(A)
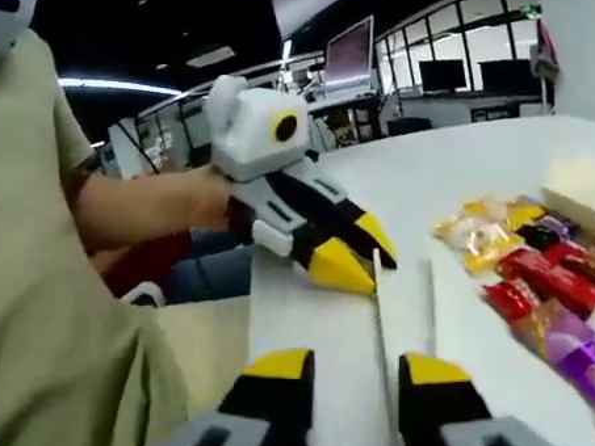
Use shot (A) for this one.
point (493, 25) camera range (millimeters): 2239
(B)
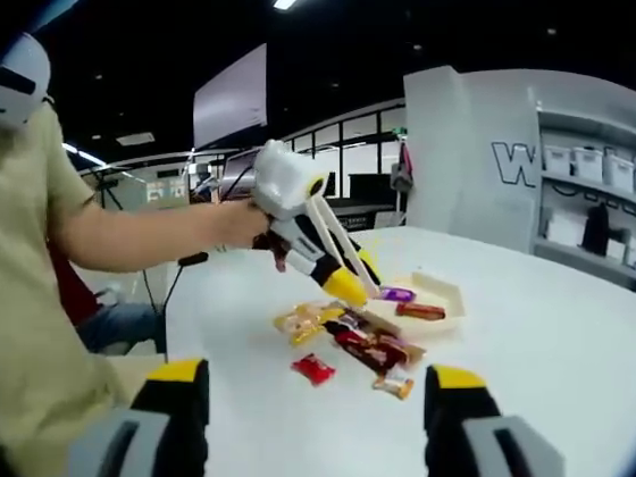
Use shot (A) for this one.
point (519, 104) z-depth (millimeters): 1623
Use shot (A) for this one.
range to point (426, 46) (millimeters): 3660
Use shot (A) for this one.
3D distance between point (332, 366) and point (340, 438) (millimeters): 46
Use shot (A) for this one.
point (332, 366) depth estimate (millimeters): 140
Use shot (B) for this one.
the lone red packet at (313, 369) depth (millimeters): 238
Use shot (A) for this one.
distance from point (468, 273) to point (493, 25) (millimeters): 4115
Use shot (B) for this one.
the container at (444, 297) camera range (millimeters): 400
